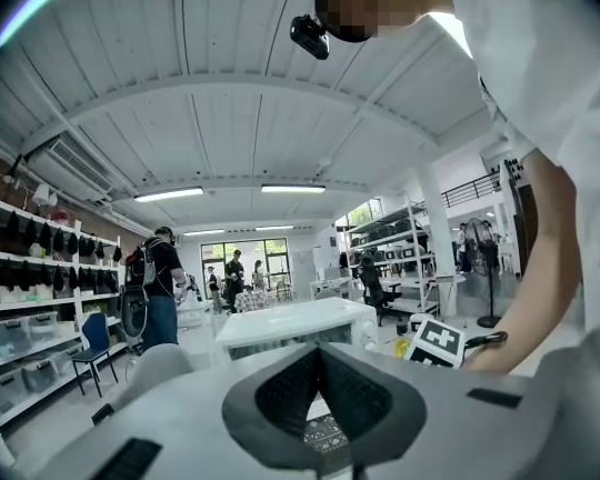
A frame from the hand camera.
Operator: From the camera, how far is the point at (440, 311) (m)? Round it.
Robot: Approximately 2.15 meters.
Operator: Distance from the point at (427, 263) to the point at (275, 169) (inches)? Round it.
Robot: Approximately 133 inches.
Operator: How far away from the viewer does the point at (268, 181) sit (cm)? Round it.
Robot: Approximately 327 centimeters.
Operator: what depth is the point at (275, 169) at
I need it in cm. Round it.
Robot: Approximately 304 centimeters.
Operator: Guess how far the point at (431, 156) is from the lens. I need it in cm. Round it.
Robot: Approximately 240 centimeters.
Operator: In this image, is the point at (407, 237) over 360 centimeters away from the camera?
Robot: No.
